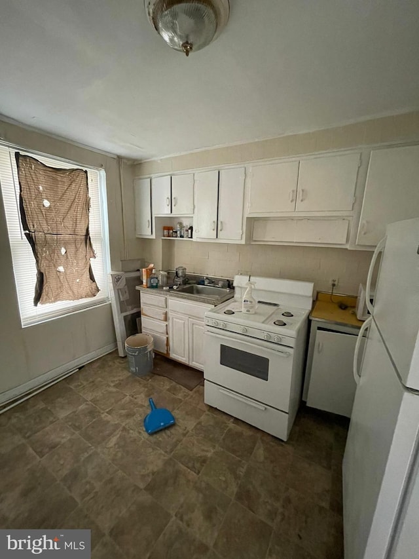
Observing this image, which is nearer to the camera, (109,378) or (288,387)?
(288,387)

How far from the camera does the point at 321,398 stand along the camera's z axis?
6.59 feet

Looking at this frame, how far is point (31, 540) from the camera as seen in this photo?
1.22 metres

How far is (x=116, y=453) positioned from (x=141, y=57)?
8.54 ft

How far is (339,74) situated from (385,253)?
107cm

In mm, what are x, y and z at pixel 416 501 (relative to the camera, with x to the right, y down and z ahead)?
(634, 680, 683)

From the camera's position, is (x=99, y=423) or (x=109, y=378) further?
(x=109, y=378)

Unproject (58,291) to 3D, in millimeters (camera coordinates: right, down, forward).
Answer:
(-1703, 140, 2508)

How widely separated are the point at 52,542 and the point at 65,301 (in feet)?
6.60

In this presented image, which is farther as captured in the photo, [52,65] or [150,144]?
[150,144]

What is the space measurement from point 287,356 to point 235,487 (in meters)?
0.93

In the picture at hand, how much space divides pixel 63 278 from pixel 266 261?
2355 mm

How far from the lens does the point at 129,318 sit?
10.4 ft

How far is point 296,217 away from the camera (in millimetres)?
2322

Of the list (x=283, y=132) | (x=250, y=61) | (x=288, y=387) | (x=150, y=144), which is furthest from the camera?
(x=150, y=144)

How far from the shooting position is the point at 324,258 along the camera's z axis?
2.33m

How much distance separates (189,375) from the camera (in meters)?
2.67

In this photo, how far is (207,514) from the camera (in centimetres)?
134

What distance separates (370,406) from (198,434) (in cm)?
139

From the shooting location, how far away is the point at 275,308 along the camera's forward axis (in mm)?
2209

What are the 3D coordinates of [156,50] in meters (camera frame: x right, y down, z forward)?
(-0.27, -1.19, 1.16)

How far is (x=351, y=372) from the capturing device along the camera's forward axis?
186 centimetres

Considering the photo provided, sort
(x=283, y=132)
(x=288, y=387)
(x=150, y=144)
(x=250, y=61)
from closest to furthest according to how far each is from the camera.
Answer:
(x=250, y=61), (x=288, y=387), (x=283, y=132), (x=150, y=144)
